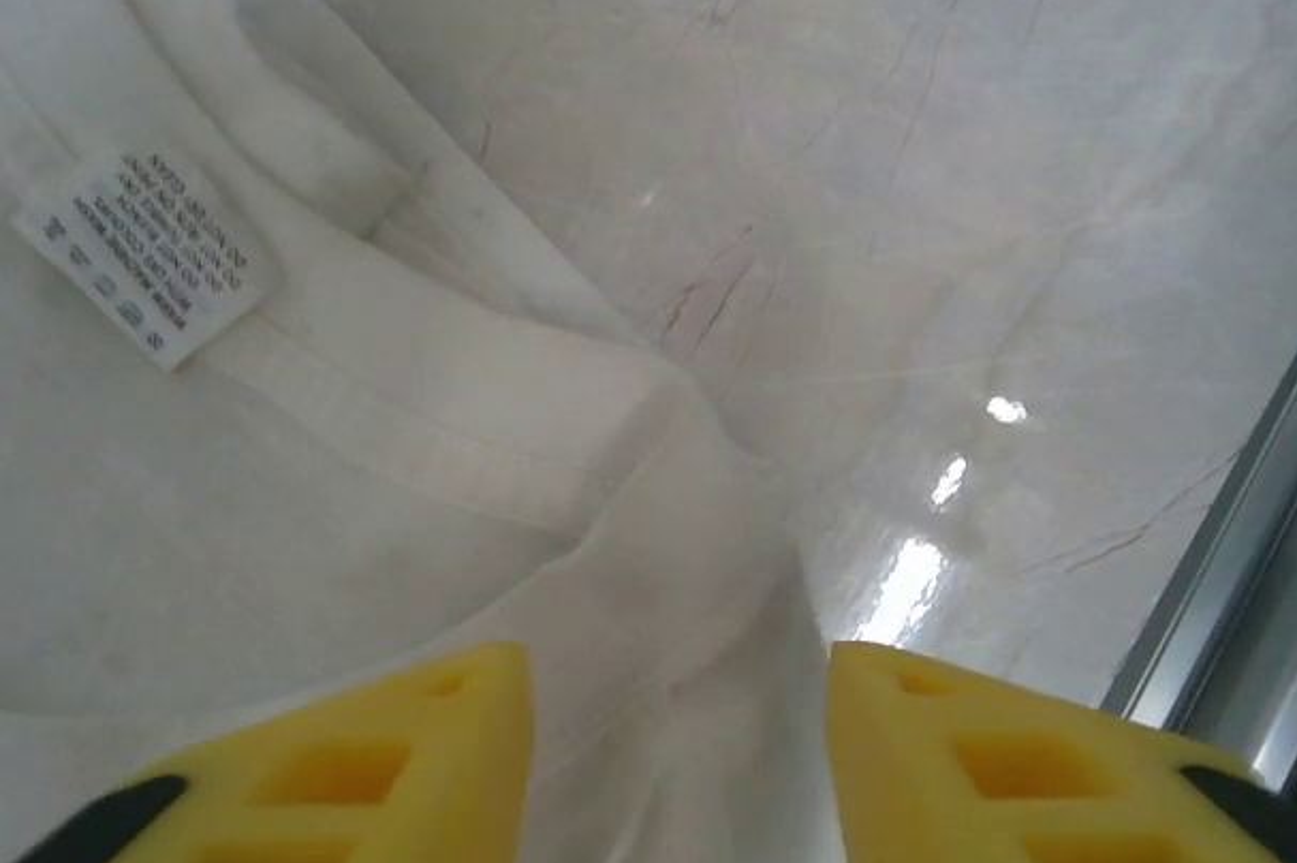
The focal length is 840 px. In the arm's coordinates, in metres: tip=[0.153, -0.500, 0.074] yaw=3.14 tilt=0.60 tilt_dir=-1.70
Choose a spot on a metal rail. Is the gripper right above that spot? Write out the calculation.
Metal rail: pixel (1261, 560)
Spot straight below the gripper: (655, 627)
Error right in the image: about 0.108 m
Error up in the image: about 0.008 m
Image right, in the arm's axes = (cos(yaw), sin(yaw)) = (cos(3.14), sin(3.14)) = (-1.000, 0.002)
Image up, in the arm's axes = (-sin(yaw), cos(yaw)) = (-0.002, -1.000)
Move = error right * image right + error up * image up = 0.108 * (-1.000, 0.002) + 0.008 * (-0.002, -1.000) = (-0.108, -0.008) m
Target = tip + move = (0.153, -0.500) + (-0.108, -0.008) = (0.045, -0.508) m
Distance to move = sqrt((-0.108)^2 + (-0.008)^2) = 0.108 m
Lined up (within 0.02 m)? 0.108 >= 0.02, so no
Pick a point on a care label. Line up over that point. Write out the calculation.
Care label: pixel (150, 250)
Spot straight below the gripper: (655, 627)
Error right in the image: about -0.084 m
Error up in the image: about 0.062 m
Image right, in the arm's axes = (cos(yaw), sin(yaw)) = (cos(3.14), sin(3.14)) = (-1.000, 0.002)
Image up, in the arm's axes = (-sin(yaw), cos(yaw)) = (-0.002, -1.000)
Move = error right * image right + error up * image up = -0.084 * (-1.000, 0.002) + 0.062 * (-0.002, -1.000) = (0.084, -0.062) m
Target = tip + move = (0.153, -0.500) + (0.084, -0.062) = (0.237, -0.562) m
Distance to move = sqrt(0.084^2 + (-0.062)^2) = 0.104 m
Lined up before moving (within 0.02 m)? 0.104 >= 0.02, so no
